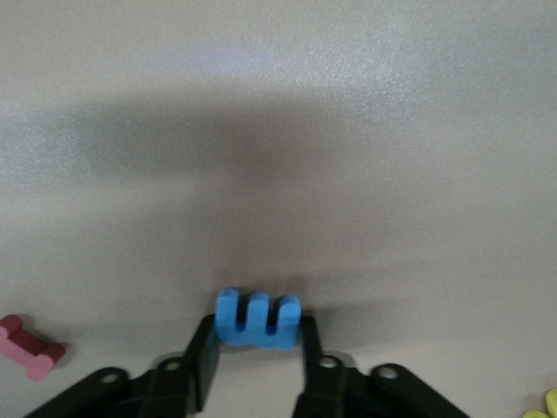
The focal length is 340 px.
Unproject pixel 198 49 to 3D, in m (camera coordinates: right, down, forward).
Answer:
(-0.030, -0.059, 0.123)

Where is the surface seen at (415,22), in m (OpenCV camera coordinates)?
(0.048, -0.068, 0.120)

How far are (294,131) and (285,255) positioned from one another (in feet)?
0.172

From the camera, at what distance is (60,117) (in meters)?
0.130

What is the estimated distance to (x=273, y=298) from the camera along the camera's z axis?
15.1 cm

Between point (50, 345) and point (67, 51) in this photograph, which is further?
point (50, 345)

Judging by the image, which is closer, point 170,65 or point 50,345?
point 170,65

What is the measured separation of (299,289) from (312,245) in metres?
0.022

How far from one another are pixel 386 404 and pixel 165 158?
0.116 meters

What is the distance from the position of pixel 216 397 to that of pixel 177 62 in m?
0.154

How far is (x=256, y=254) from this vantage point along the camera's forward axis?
0.477 ft

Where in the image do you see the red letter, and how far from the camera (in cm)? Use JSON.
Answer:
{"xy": [31, 347], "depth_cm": 15.2}

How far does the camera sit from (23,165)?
135mm

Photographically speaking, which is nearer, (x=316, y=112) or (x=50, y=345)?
(x=316, y=112)

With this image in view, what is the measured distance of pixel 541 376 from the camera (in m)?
0.162

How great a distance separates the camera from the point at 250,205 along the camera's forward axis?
139 millimetres

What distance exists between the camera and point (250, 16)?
4.71 inches

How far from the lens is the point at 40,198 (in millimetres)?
139
